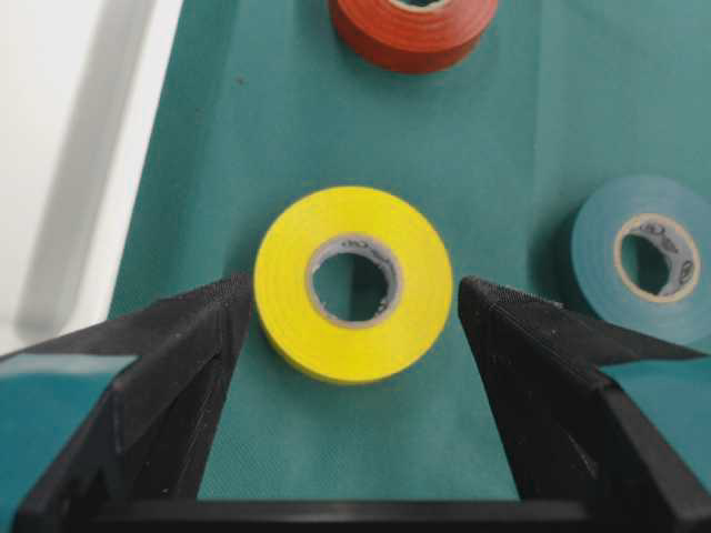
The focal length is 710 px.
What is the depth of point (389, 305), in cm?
26.1
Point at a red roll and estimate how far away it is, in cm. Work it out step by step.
Pixel: (403, 38)
Edge pixels: (341, 36), (480, 36)
Span in pixels = 480 - 341 = 139 px
Real span ≈ 5.9 cm
Distance = focal length · real span / span in pixels = 710 · 5.9 / 139 = 30.1 cm
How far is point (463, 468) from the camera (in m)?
0.265
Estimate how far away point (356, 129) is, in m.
0.297
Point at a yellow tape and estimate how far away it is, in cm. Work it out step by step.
Pixel: (363, 221)
Edge pixels: (353, 187), (353, 383)
Span in pixels = 383 - 187 = 196 px
Real span ≈ 7.4 cm
Distance = focal length · real span / span in pixels = 710 · 7.4 / 196 = 26.8 cm
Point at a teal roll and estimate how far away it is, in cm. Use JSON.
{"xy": [650, 208], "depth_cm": 28.5}
